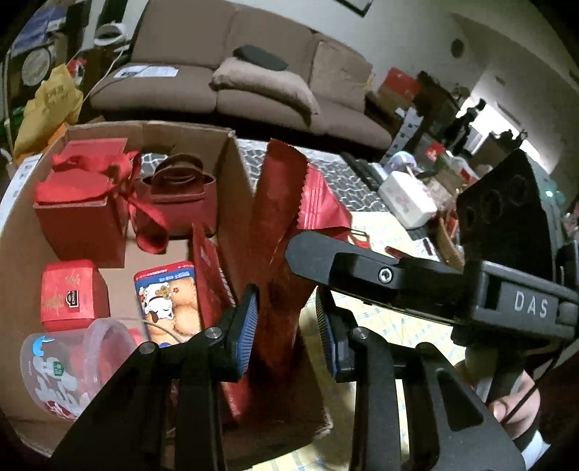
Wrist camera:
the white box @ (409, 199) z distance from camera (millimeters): 562
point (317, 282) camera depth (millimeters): 84
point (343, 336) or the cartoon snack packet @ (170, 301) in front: point (343, 336)
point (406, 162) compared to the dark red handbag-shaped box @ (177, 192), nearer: dark red handbag-shaped box @ (177, 192)
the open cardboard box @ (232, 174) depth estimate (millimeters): 260
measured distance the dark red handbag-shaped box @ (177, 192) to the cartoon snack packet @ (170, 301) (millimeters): 134
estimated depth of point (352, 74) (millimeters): 1369
